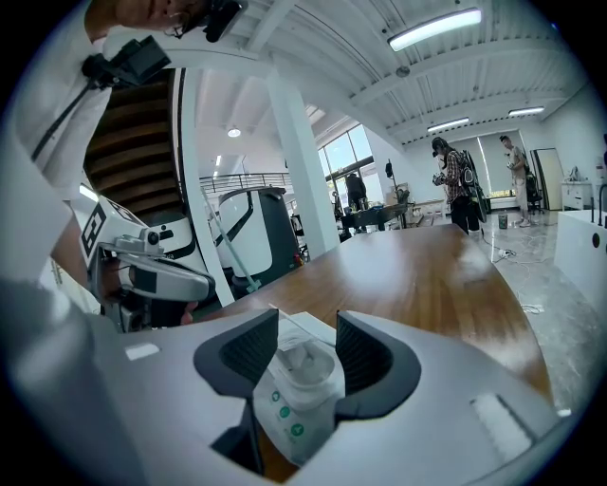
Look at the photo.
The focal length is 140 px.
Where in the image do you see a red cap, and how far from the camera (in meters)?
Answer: not visible
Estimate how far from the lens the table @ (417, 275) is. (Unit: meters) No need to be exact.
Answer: about 0.3 m
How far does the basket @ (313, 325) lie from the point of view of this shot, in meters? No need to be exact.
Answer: not in view
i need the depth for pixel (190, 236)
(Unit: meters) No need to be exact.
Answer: about 1.3 m
